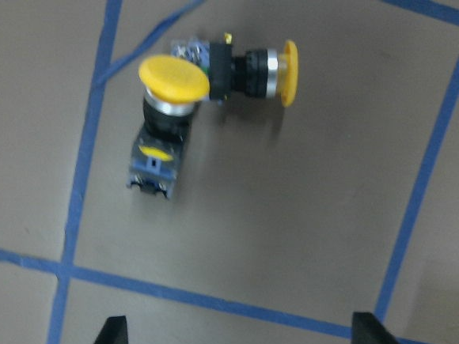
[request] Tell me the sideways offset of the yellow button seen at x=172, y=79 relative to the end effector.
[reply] Left: 1.3 inches
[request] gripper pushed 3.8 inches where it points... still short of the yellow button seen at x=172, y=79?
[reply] No
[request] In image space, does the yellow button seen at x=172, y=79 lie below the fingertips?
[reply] No
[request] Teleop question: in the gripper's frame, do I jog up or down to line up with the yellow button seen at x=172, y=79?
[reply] Up
